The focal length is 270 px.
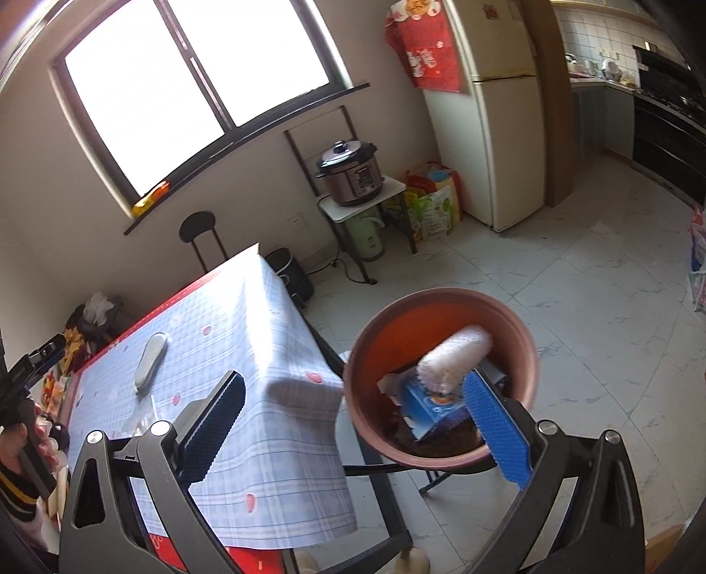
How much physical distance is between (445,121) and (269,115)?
37.46 inches

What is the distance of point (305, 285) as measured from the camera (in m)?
1.508

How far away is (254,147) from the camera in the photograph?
1190 millimetres

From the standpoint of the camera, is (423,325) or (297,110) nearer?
(423,325)

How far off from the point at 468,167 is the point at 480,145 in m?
0.204

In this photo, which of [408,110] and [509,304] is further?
[408,110]

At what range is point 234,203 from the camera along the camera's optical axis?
132.1cm

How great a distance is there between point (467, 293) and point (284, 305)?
32.0 cm

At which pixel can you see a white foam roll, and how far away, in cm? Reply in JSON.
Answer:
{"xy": [454, 355], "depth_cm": 35.3}

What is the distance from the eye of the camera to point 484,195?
4.188 ft

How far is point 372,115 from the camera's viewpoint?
50.99 inches

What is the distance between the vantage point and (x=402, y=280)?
1406 mm

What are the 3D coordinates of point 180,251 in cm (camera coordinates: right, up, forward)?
(-98.1, 24.0, 132.3)

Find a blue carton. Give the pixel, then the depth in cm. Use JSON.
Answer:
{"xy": [430, 404], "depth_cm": 34.9}

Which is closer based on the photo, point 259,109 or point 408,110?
point 259,109

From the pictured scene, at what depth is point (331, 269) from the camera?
5.496 ft

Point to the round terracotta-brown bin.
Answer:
[441, 455]

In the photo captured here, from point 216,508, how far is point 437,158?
6.384 ft

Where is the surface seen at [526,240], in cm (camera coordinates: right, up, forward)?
(97.0, 29.6, 126.6)

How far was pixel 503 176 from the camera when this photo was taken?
1111 mm
